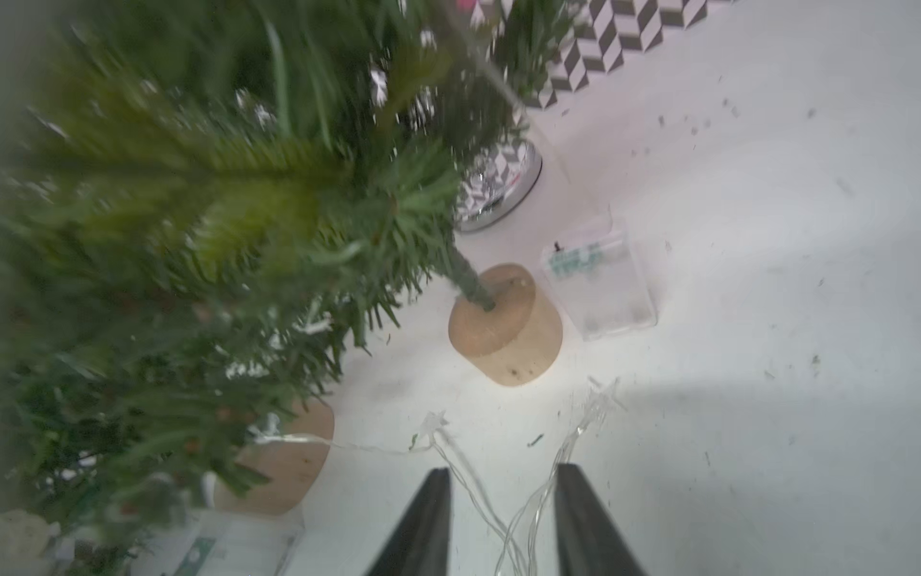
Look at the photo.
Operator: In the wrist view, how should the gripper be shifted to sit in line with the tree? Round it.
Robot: 7 cm left, 8 cm up
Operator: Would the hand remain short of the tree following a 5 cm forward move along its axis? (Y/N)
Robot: N
